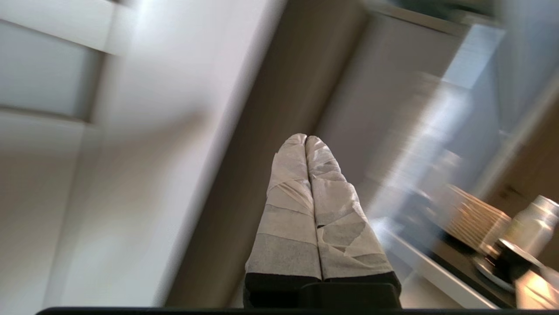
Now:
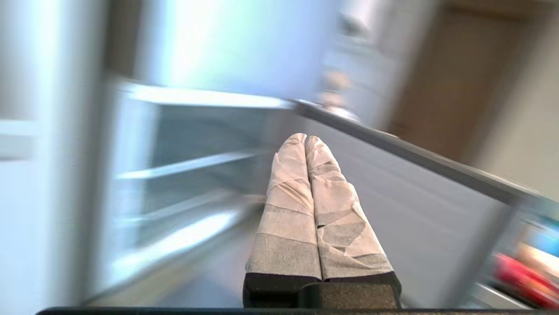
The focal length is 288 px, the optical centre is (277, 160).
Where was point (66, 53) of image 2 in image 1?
out of view
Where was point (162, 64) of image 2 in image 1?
out of view
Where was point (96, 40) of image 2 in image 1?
out of view
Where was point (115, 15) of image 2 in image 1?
out of view
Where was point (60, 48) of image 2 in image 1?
out of view
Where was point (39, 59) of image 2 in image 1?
out of view
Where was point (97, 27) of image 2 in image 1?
out of view
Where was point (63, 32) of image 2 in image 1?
out of view
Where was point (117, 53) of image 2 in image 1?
out of view
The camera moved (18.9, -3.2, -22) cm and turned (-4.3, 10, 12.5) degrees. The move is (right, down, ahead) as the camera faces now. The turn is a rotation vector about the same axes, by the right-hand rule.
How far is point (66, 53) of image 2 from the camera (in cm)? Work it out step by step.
Same point in image 1: out of view, so can't triangulate
Depth by eye ≈ 31.8 cm
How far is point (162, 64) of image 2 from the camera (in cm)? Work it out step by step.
Same point in image 1: out of view, so can't triangulate
Depth by eye ≈ 34.1 cm
